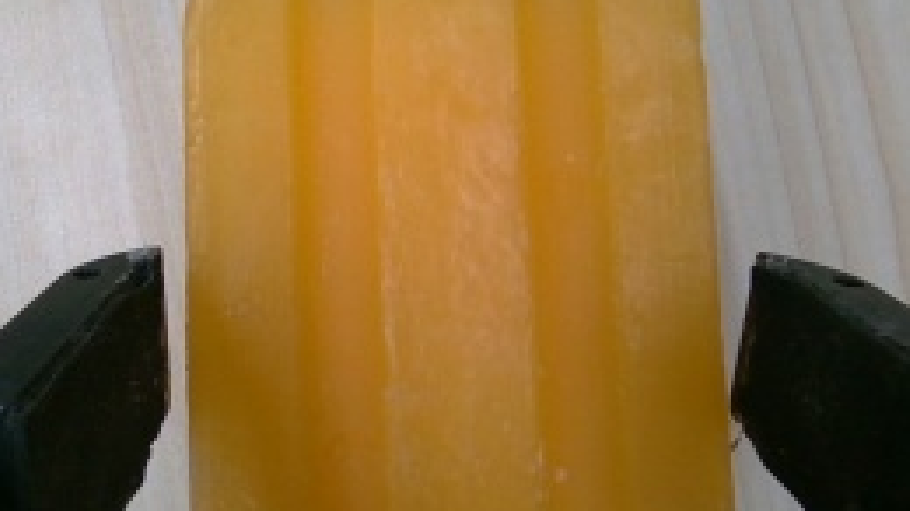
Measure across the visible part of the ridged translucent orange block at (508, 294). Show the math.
Actual span ≈ 7.0 cm
Endpoints: (191, 302), (715, 289)
Span in the image = √((715 - 191)² + (302 - 289)²) = 524 px
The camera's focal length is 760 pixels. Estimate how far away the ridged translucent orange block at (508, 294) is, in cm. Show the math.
Distance = focal length · actual span / span in the image = 760 · 7.0 / 524 = 10.2 cm
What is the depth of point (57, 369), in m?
0.07
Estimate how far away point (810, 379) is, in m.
0.08
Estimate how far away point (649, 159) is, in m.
0.10
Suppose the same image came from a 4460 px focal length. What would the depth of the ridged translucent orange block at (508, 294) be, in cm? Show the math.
Distance = focal length · actual span / span in the image = 4460 · 7.0 / 524 = 59.6 cm
